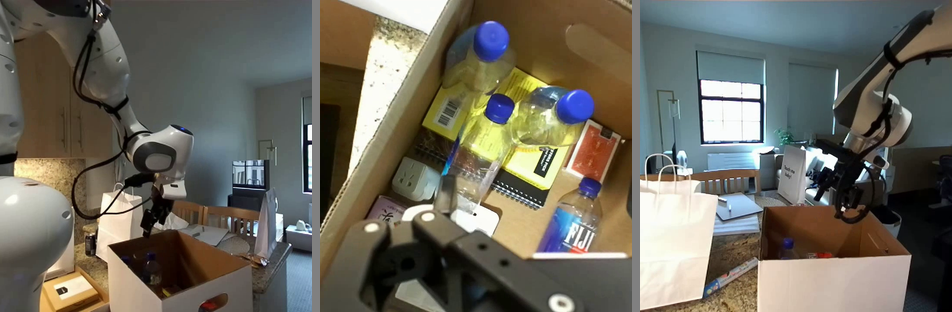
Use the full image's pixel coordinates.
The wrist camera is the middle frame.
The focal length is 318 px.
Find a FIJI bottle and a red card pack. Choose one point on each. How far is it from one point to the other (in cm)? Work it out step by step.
FIJI bottle: pixel (572, 221), depth ≈ 45.7 cm
Red card pack: pixel (594, 152), depth ≈ 50.0 cm
Gap in the image plane ≈ 11.0 cm
Depth gap = 50.0 − 45.7 = 4.3 cm
Total distance = √(gap in the image plane² + depth gap²) = √(11.0² + 4.3²) = 11.8 cm
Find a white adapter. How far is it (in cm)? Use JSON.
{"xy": [414, 178], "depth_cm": 42.4}
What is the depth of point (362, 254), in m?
0.096
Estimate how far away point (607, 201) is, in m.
0.489
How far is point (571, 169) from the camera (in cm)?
49.1
